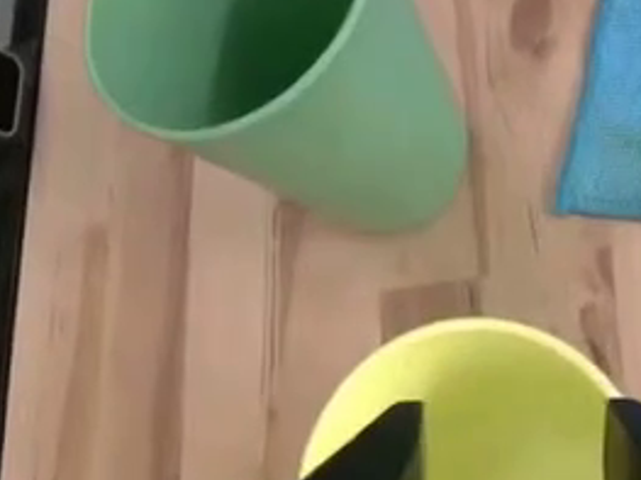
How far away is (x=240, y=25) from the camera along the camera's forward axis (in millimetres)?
270

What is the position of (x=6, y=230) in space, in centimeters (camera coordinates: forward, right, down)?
(40.4, -14.7, -0.3)

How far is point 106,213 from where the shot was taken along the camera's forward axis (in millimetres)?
378

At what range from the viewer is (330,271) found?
31.4 centimetres

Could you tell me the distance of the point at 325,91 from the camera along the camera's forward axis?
194 millimetres

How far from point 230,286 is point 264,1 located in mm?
119

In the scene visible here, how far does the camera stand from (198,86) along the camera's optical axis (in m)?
0.26

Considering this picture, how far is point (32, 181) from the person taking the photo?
0.41 metres

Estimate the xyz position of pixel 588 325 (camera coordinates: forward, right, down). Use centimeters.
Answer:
(25.9, 9.2, 2.9)

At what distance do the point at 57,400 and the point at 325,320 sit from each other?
0.431ft

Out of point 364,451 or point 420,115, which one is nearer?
point 364,451

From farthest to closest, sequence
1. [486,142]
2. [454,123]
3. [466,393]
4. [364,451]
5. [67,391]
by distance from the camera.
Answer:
[67,391] > [486,142] > [454,123] > [466,393] > [364,451]

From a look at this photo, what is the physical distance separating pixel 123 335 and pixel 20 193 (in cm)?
10.1

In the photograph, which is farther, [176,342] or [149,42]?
[176,342]

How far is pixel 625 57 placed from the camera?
280 mm

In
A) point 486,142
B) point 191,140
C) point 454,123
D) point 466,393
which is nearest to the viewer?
point 191,140

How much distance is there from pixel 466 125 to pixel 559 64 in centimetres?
4.2

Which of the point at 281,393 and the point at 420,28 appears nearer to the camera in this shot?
the point at 420,28

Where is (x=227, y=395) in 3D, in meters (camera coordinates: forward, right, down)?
(0.319, -0.035, 0.062)

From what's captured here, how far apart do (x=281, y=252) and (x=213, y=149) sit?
125 millimetres

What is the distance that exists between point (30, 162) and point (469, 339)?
11.29 inches

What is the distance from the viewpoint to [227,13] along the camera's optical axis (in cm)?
26.5

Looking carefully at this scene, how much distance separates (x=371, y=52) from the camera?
0.660 feet
